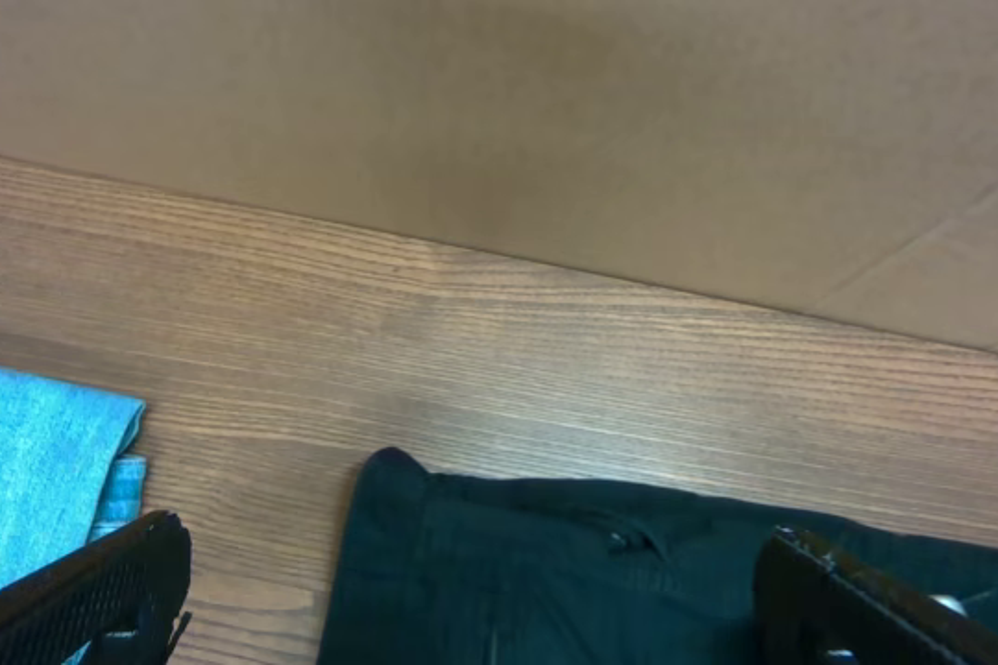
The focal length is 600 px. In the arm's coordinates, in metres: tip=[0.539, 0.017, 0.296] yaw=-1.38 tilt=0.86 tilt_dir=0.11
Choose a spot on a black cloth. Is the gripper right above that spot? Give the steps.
Black cloth: at (501, 571)
Where the gripper would land: (426, 578)
Offset right in the image ≈ 0.046 m
Offset up in the image ≈ 0.004 m
Image right, in the arm's axes = (cos(yaw), sin(yaw)) = (cos(-1.38), sin(-1.38)) = (0.190, -0.982)
Image up, in the arm's axes = (-sin(yaw), cos(yaw)) = (0.982, 0.190)
Move = offset right · image right + offset up · image up = 0.046 · (0.190, -0.982) + 0.004 · (0.982, 0.190) = (0.013, -0.044) m
Target = tip + move = (0.539, 0.017) + (0.013, -0.044) = (0.552, -0.027) m
Length of the move = √(0.013² + (-0.044)²) = 0.046 m
Lined up (within 0.02 m)? 0.046 ≥ 0.02, so no
